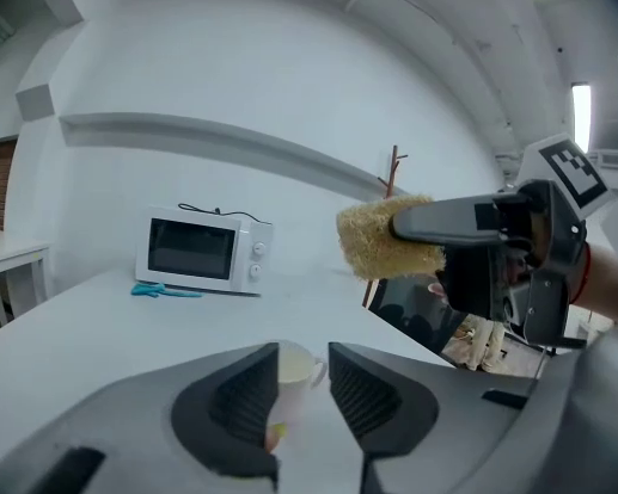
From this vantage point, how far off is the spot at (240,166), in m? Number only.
0.940
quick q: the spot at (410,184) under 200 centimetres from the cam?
Yes
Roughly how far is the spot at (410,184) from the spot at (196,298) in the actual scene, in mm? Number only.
1489
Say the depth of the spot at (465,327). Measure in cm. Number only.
160.7
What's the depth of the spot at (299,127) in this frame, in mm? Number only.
893
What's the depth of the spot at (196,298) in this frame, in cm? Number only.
46.7
